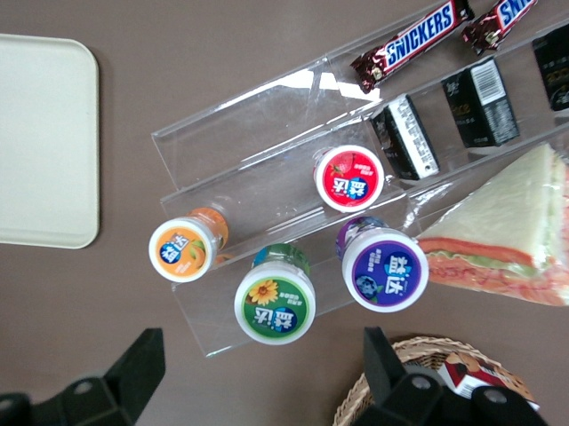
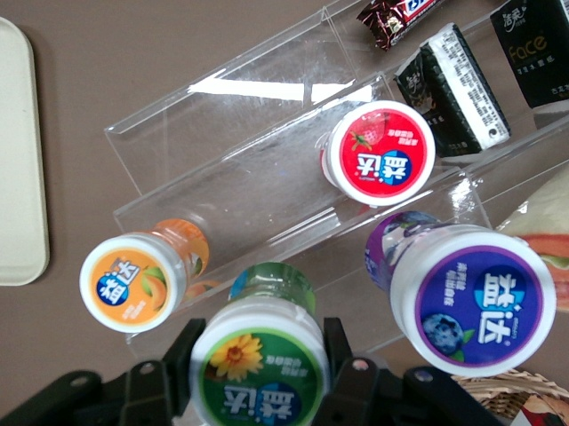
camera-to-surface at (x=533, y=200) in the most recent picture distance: 7.5 in
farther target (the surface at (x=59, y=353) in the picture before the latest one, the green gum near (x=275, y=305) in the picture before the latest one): The surface at (x=59, y=353) in the picture before the latest one
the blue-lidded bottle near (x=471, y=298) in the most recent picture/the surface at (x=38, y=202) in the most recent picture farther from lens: The surface at (x=38, y=202) in the most recent picture
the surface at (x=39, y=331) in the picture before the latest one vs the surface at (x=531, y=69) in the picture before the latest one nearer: The surface at (x=531, y=69) in the picture before the latest one
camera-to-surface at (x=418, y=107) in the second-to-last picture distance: 16.6 in
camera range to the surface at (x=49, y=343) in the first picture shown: 19.3 in
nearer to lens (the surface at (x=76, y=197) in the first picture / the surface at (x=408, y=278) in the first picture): The surface at (x=408, y=278) in the first picture
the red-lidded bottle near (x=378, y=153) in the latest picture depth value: 7.0 in
